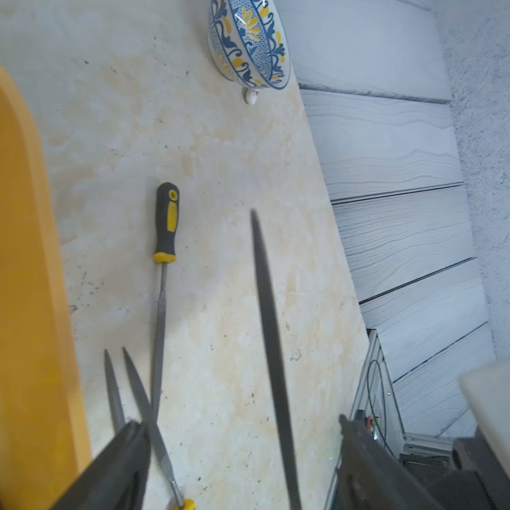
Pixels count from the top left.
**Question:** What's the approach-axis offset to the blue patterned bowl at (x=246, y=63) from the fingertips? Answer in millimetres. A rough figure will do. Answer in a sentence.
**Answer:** The gripper's remaining advance to be level with the blue patterned bowl is 290 mm.

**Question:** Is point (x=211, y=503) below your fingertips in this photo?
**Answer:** Yes.

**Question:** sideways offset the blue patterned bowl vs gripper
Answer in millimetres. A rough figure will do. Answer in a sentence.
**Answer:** The off-center distance of the blue patterned bowl from the gripper centerline is 14 mm right.

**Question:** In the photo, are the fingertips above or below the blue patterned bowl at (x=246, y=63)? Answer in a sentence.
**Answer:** In the photo, the fingertips are below the blue patterned bowl at (x=246, y=63).

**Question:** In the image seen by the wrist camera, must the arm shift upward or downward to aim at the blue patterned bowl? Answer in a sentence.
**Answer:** Going by the hand-eye camera, the hand must shift toward the blue patterned bowl up.

